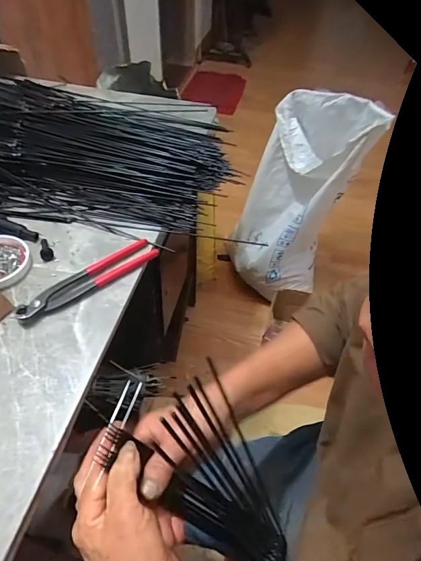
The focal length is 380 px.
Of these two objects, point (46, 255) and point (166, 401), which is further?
point (166, 401)

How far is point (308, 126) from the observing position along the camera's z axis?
125.5 cm

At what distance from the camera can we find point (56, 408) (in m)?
0.397

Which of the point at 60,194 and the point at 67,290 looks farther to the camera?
the point at 60,194

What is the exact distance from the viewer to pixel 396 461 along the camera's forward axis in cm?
25.0

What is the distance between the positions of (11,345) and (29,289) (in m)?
0.085

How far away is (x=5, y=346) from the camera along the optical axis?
0.445 metres

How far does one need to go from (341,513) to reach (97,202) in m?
0.536

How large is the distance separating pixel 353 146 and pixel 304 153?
18.9cm

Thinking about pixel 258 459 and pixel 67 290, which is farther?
pixel 258 459

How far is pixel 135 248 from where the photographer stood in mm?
555

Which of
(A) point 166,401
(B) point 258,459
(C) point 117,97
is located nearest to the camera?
(B) point 258,459

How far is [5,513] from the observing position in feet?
1.086

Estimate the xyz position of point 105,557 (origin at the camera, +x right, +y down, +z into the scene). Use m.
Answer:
(-0.076, 0.202, 0.274)

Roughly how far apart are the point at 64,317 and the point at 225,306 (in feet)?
3.563

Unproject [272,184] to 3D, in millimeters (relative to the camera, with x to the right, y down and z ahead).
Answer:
(219, -340, 1334)

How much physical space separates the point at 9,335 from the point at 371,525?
1.364ft

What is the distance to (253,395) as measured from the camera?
399 mm

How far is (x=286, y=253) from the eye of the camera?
52.15 inches

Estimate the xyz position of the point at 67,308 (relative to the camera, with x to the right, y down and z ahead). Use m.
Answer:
(-0.183, 0.036, 0.481)

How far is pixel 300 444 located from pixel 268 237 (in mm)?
979

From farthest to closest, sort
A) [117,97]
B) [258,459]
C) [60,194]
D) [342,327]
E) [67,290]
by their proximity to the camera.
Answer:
[117,97] > [60,194] > [258,459] > [67,290] > [342,327]

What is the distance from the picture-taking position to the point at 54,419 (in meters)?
0.391
